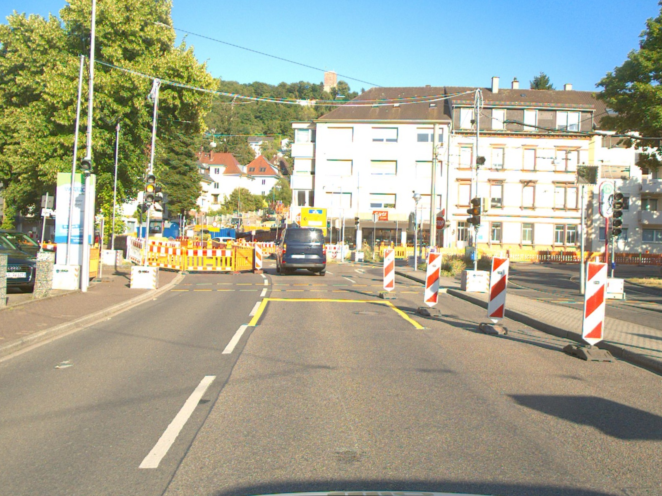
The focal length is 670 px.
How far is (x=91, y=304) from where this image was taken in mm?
14737

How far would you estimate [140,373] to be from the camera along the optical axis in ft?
25.5

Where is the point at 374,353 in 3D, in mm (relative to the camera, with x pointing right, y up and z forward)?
(591, -1354, 8991)

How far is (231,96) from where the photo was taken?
748 inches

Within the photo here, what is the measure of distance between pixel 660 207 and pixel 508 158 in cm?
1516

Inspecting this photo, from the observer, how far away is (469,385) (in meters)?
7.10

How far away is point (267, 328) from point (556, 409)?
6171 millimetres

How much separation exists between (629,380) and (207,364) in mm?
5009

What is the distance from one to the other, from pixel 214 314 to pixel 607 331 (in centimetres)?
751

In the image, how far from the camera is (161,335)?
10.7 metres

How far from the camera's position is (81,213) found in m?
18.9

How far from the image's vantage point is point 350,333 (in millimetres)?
11013

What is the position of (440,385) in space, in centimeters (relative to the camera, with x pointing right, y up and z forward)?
(118, -141, 714)

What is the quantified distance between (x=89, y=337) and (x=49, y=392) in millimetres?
3915

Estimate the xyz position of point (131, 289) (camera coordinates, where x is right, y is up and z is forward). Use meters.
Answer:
(-5.57, -1.12, 18.79)

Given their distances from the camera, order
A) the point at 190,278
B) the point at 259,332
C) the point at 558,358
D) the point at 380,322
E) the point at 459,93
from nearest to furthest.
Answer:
the point at 558,358 → the point at 259,332 → the point at 380,322 → the point at 459,93 → the point at 190,278

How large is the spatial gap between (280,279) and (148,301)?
29.2 feet

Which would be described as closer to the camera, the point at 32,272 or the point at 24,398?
the point at 24,398

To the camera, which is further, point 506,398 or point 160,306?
point 160,306

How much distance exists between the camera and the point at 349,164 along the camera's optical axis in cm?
6360

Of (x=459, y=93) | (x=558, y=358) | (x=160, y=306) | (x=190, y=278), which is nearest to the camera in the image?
(x=558, y=358)

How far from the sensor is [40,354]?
912 centimetres

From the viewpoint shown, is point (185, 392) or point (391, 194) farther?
point (391, 194)
